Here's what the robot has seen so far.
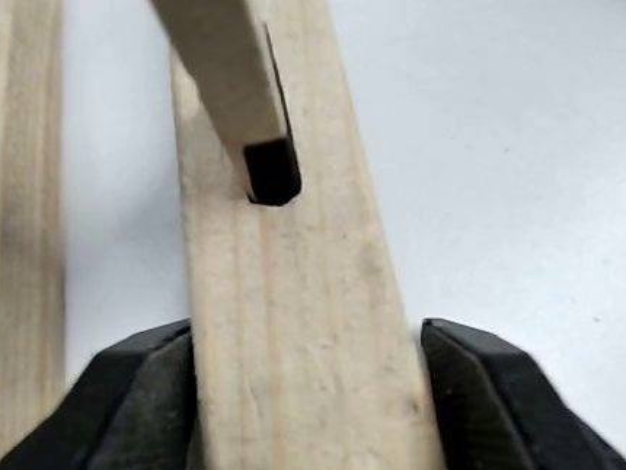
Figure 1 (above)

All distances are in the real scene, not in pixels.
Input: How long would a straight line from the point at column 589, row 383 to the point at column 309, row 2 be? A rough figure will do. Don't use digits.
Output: four inches
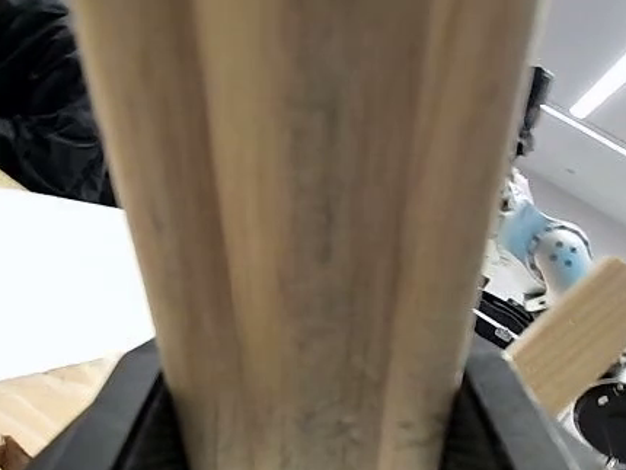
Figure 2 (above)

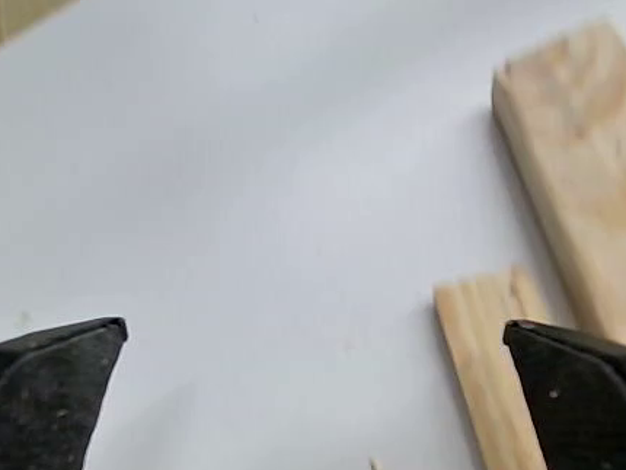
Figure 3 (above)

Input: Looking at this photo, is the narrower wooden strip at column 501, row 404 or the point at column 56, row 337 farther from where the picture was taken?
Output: the narrower wooden strip at column 501, row 404
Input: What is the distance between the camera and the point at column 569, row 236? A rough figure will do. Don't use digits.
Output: five inches
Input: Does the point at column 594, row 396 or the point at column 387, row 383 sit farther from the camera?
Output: the point at column 387, row 383
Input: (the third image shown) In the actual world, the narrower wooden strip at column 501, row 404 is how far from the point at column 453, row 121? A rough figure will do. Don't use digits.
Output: four inches
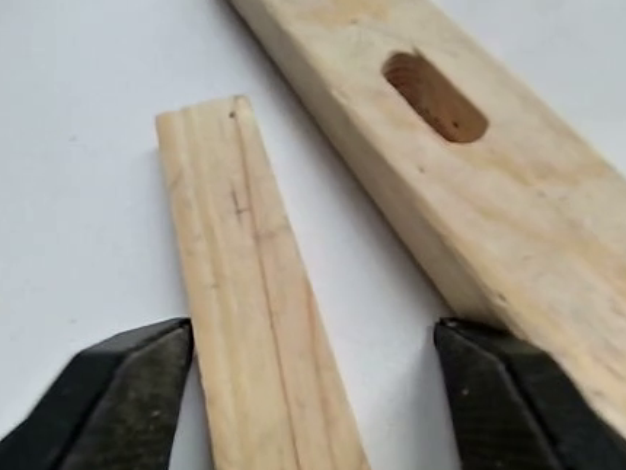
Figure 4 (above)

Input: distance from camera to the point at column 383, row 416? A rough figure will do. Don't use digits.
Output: four inches
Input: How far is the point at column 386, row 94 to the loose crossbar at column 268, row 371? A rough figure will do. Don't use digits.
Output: three inches
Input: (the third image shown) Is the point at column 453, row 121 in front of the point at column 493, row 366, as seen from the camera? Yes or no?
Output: no
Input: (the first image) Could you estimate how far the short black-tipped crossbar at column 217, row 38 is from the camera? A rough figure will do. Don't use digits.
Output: two inches
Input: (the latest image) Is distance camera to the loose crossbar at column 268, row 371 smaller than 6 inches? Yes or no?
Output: yes
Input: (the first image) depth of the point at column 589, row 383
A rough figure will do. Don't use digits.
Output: four inches
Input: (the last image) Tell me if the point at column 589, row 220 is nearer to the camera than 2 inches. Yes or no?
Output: no
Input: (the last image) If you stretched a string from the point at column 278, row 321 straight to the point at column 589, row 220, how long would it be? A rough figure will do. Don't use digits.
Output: three inches
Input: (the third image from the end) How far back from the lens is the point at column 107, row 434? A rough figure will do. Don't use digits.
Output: two inches
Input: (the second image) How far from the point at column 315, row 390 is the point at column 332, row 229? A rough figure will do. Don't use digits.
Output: one inch
